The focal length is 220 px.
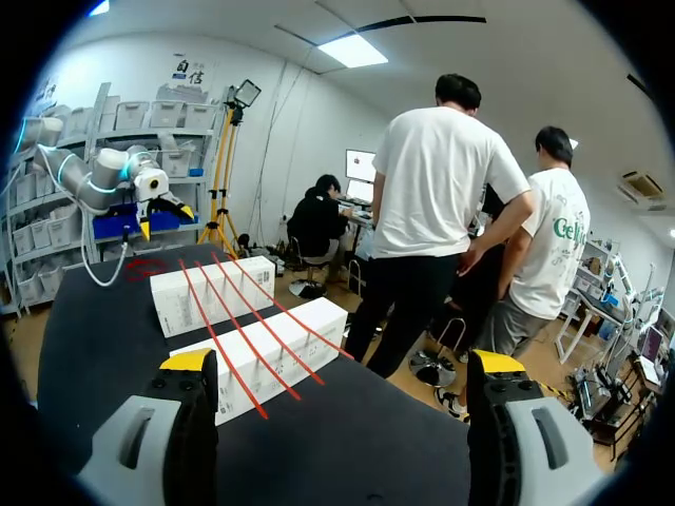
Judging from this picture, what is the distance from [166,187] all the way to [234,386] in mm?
470

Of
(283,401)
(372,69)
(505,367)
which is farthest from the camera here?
(372,69)

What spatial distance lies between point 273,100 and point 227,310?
112.37 inches

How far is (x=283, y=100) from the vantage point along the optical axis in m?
2.27

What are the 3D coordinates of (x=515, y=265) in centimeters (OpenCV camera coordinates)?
(67.2, 2.9, 68.1)

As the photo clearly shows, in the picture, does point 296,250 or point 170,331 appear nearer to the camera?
point 170,331

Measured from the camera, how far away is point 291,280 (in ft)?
7.67

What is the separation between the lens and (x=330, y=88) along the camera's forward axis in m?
2.68

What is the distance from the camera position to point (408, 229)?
707mm

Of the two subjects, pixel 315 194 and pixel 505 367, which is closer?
pixel 505 367

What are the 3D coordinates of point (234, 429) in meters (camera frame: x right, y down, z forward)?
(-0.151, 0.238, 0.211)

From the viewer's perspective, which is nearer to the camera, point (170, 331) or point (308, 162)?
point (170, 331)

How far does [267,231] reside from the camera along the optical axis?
9.528ft

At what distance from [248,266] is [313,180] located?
302.6 cm

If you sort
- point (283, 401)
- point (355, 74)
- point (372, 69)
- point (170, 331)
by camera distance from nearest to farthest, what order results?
point (283, 401)
point (170, 331)
point (372, 69)
point (355, 74)

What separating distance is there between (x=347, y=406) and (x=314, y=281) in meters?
1.94

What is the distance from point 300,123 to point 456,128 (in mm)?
2670

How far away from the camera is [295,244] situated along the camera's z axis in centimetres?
184.7

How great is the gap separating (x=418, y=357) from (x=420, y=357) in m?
0.02

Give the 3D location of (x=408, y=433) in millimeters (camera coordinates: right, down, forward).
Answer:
(101, 272, 253)

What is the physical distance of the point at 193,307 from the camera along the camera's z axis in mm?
352

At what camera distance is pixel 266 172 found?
256.0 cm

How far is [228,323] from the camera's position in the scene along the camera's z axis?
1.382ft
